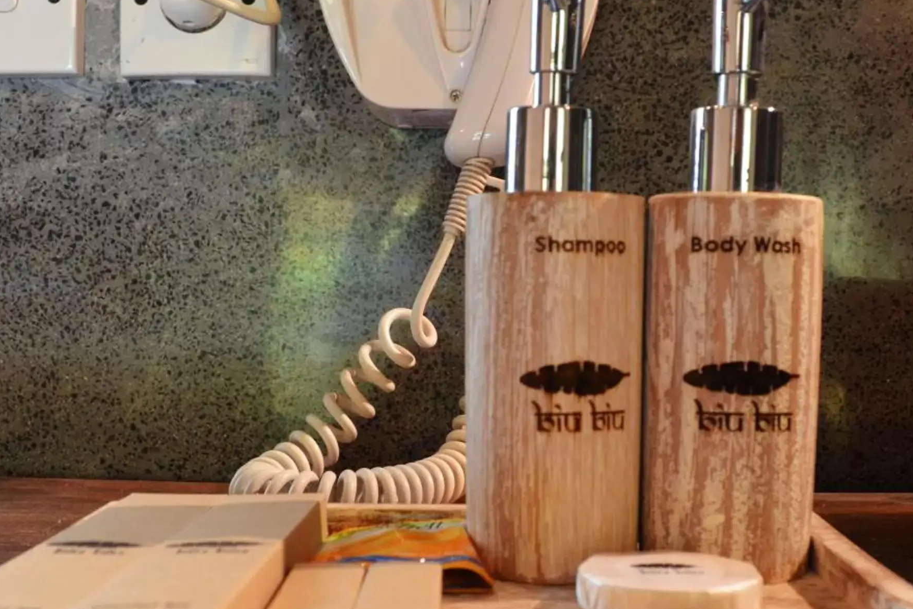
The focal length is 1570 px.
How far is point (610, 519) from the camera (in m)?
0.626
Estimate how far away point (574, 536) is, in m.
0.622
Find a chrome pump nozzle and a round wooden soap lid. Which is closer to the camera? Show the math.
Chrome pump nozzle: pixel (737, 107), depth ≈ 62.4 cm
Round wooden soap lid: pixel (669, 589), depth ≈ 56.0 cm
Compare the depths: 56.0 < 62.4
Closer to the camera: round wooden soap lid
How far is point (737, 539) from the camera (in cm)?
62.6
